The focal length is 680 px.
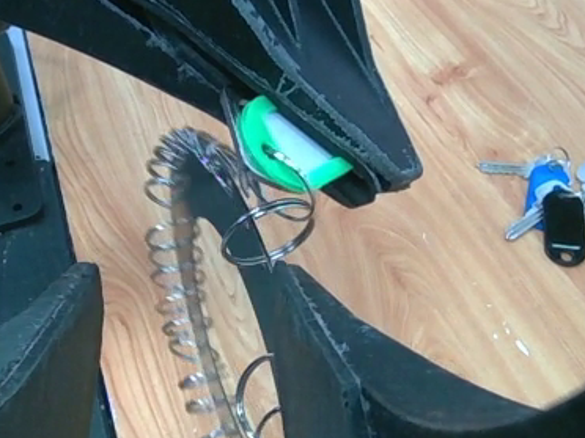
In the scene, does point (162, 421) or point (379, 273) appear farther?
point (379, 273)

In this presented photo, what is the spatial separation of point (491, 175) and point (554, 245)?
0.199ft

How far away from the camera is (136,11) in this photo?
12.7 centimetres

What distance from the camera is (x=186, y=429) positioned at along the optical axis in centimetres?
33.5

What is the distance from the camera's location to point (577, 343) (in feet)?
1.221

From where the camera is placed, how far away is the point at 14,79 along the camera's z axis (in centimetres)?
47.8

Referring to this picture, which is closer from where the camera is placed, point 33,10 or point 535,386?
point 33,10

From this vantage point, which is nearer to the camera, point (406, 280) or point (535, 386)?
point (535, 386)

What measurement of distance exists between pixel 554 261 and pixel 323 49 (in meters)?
0.293

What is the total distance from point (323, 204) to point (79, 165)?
0.536 feet

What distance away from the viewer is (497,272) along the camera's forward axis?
0.397m

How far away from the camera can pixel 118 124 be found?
46.1cm

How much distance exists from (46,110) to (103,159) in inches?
2.72

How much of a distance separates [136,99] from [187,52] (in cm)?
36.1

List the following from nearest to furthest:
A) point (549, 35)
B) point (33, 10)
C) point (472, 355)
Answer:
point (33, 10) → point (472, 355) → point (549, 35)

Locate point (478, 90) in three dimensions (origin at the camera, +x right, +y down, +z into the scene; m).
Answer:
(0.125, -0.089, 0.485)

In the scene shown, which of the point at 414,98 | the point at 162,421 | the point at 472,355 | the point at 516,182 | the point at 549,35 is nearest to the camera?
the point at 162,421

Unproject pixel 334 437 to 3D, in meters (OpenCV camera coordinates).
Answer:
(0.005, 0.026, 0.083)

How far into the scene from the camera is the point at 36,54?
50.6cm

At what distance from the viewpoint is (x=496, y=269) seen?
1.306 feet

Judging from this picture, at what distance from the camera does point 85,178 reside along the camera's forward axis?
16.99 inches

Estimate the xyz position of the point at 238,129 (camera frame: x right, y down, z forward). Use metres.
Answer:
(-0.011, -0.017, 0.130)

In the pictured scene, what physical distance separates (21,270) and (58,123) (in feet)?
0.414
